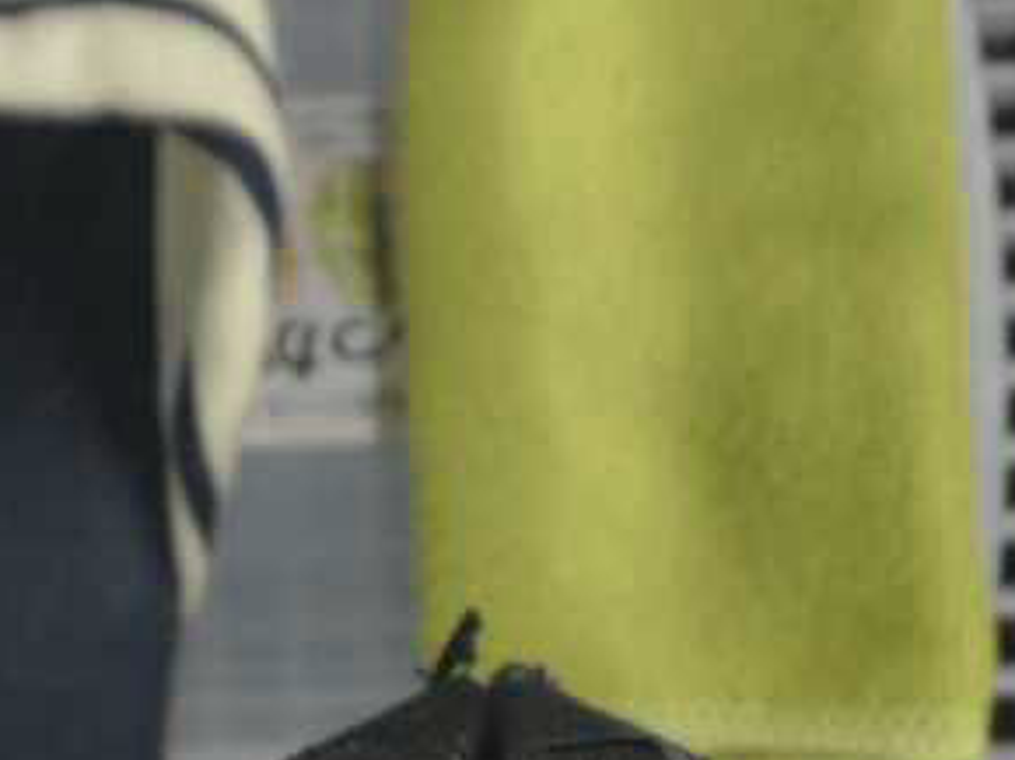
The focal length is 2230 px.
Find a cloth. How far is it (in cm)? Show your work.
Location: (698, 499)
Edge pixels: (406, 311), (965, 285)
Apparent span = √((965 - 406)² + (311 - 285)²) = 560 px
Actual span ≈ 7.7 cm
Distance from the camera = focal length · actual span / apparent span = 2230 · 7.7 / 560 = 30.7 cm
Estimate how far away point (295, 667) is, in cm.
31.8
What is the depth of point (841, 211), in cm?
30.2
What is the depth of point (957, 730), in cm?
28.7
